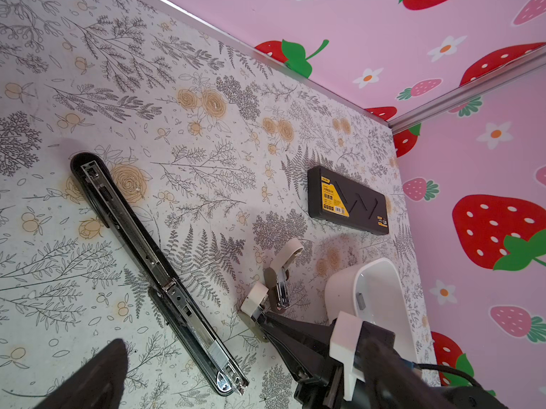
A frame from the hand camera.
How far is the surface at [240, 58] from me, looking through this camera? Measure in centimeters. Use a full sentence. The estimated depth of the surface at [240, 58] from the camera is 40.9 centimetres.
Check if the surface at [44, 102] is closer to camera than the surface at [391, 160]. Yes.
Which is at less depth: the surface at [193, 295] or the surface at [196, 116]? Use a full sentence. Of the surface at [193, 295] and the surface at [196, 116], the one in front from the camera's view is the surface at [193, 295].
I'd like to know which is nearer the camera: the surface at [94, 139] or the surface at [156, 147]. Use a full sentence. Of the two, the surface at [94, 139] and the surface at [156, 147], the one nearest the camera is the surface at [94, 139].
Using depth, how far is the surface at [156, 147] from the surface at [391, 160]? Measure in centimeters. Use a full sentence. The distance separating the surface at [156, 147] and the surface at [391, 160] is roughly 66.8 centimetres.
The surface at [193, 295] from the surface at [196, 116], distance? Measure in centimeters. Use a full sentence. From the surface at [193, 295] to the surface at [196, 116] it is 22.2 centimetres.
